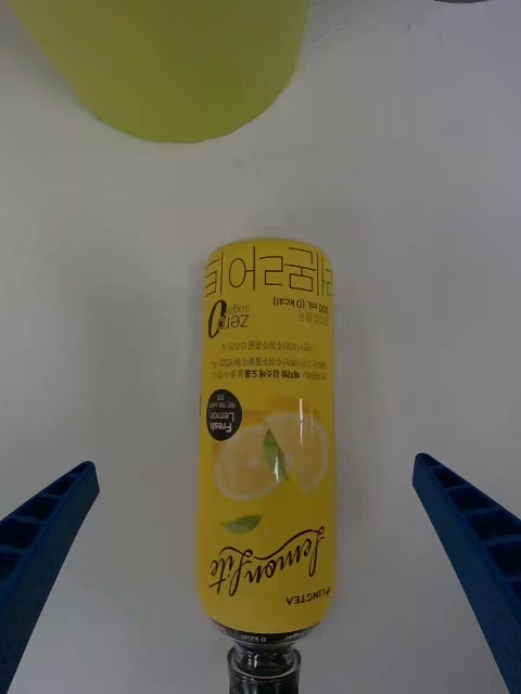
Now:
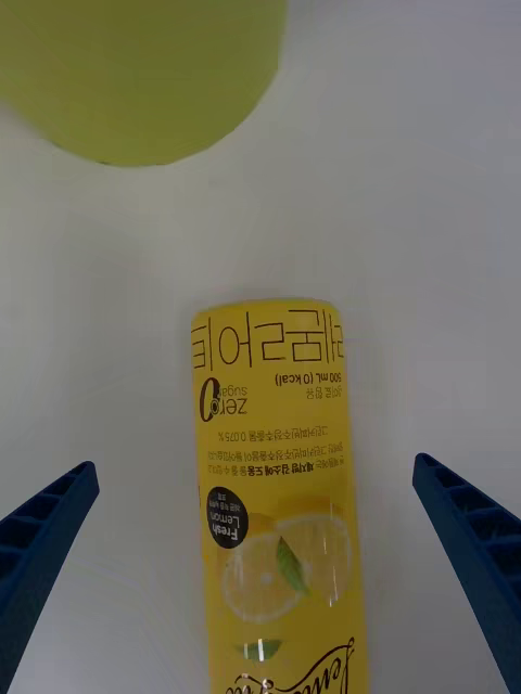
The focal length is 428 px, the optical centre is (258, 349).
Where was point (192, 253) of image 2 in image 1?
[210, 218]
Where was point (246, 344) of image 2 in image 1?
[252, 271]
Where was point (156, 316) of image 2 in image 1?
[174, 267]
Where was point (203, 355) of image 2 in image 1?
[214, 283]
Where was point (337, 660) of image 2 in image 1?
[308, 541]
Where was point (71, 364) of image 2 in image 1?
[96, 303]
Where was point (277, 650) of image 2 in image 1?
[257, 523]
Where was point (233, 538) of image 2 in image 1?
[228, 431]
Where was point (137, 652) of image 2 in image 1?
[130, 556]
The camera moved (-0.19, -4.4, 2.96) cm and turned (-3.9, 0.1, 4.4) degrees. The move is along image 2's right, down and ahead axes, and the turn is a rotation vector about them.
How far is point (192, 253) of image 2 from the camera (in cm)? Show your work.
Same point in image 1: (210, 218)
Lens distortion: small
With the camera's turn undone = (210, 218) rotated by (3.9, -0.1, -4.4) degrees = (197, 190)
Shift in y = 190 - 253 = -63 px
Pixels from centre = 190 - 349 = -159 px
Depth = (focal length * move down - pixels from centre * move ahead) / shift = (428 * (-4.4) - (-159) * 2.96) / (-63) = (-1883.2 - (-470.64)) / (-63) = -1412.56 / (-63) = 22.4 cm
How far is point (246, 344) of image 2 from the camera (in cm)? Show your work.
Same point in image 1: (252, 271)
Lens distortion: small
With the camera's turn undone = (252, 271) rotated by (3.9, -0.1, -4.4) degrees = (244, 241)
Shift in y = 241 - 344 = -103 px
Pixels from centre = 241 - 349 = -108 px
Depth = (focal length * move down - pixels from centre * move ahead) / shift = (428 * (-4.4) - (-108) * 2.96) / (-103) = (-1883.2 - (-319.68)) / (-103) = -1563.52 / (-103) = 15.2 cm
